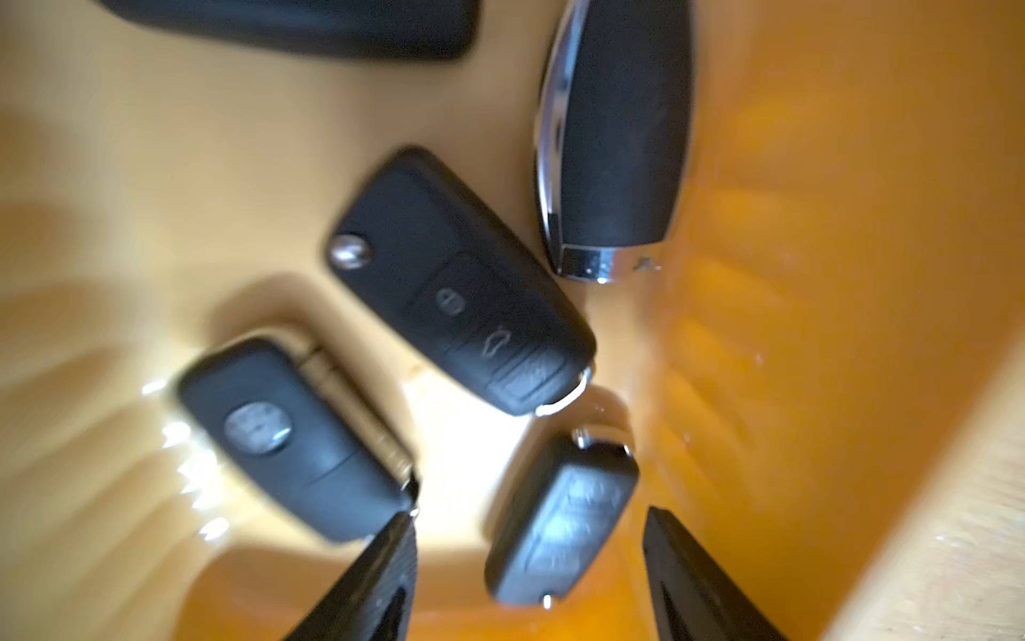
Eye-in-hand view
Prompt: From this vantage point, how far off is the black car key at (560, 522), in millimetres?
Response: Estimated at 119 millimetres.

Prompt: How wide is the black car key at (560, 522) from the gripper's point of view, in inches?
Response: Around 1.4 inches across.

